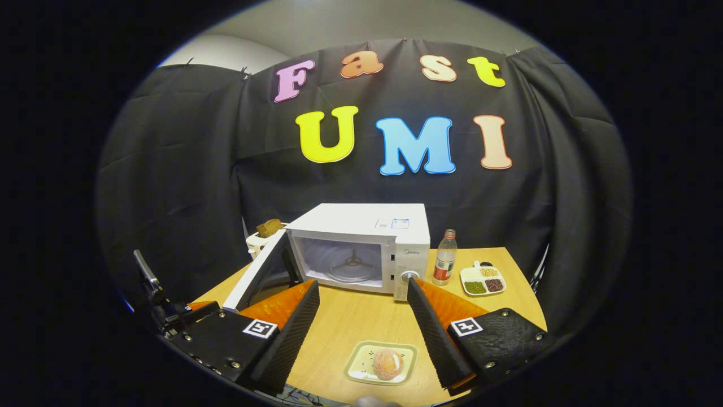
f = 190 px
Work out how far the spot at pixel x=253, y=209 is from the camera's viewpoint.
Approx. 94.4 centimetres

Would you say the spot at pixel x=251, y=314 or the spot at pixel x=399, y=109 is farther from the camera?
The spot at pixel x=399, y=109

Say the depth of the spot at pixel x=428, y=94.
Approx. 63.4 centimetres

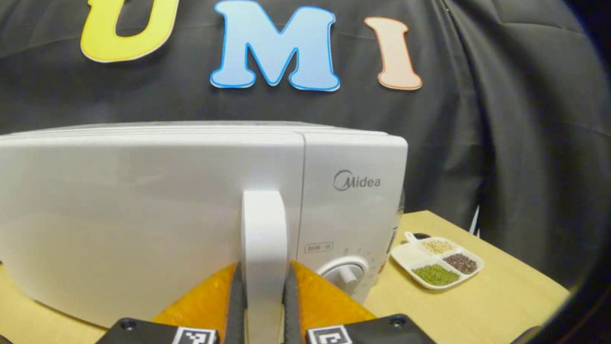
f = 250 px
Work out how far the spot at pixel x=403, y=95 is from the camera's viewpoint.
Approx. 69.6 centimetres

Would you say the spot at pixel x=433, y=49 or the spot at pixel x=186, y=114 is farther from the camera?
The spot at pixel x=433, y=49

Say the depth of the spot at pixel x=100, y=275.
Approx. 12.4 centimetres

